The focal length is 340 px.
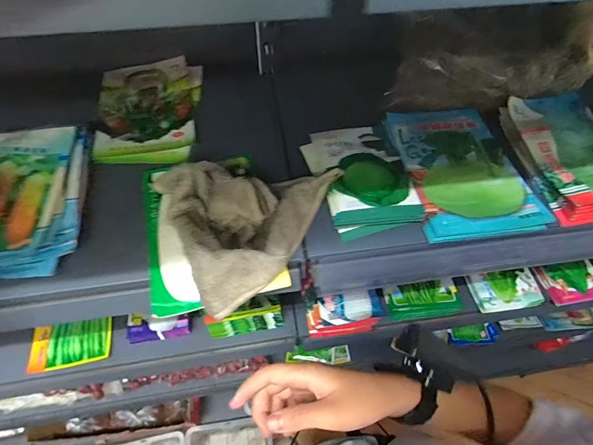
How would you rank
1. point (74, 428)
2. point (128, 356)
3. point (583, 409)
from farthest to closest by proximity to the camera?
point (583, 409)
point (74, 428)
point (128, 356)

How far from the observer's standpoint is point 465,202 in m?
0.378

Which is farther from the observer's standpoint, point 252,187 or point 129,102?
point 129,102

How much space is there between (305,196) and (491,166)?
23.2 cm

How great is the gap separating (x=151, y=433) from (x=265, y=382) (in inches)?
45.22

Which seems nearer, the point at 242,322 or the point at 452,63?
the point at 452,63

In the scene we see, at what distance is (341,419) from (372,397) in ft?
0.121

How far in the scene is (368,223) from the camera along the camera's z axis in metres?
0.363

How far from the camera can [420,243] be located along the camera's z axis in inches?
14.32

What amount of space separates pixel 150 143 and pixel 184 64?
17.0cm

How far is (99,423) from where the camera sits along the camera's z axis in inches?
45.31

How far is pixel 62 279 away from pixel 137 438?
1.095 meters

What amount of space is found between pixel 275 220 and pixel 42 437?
4.174 ft

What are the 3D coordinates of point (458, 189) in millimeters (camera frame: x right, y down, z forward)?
(183, -37, 387)

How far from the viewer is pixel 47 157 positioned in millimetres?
379

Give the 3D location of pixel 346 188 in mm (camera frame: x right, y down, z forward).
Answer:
(54, -37, 370)

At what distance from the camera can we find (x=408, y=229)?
0.367 metres

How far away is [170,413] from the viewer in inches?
46.17

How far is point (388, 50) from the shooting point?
0.459 meters

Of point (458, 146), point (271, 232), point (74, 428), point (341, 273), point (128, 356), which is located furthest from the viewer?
point (74, 428)

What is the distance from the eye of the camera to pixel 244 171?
0.406m

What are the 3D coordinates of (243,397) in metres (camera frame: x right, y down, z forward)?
(-0.047, 0.154, 0.301)

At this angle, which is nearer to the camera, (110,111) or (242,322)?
(110,111)
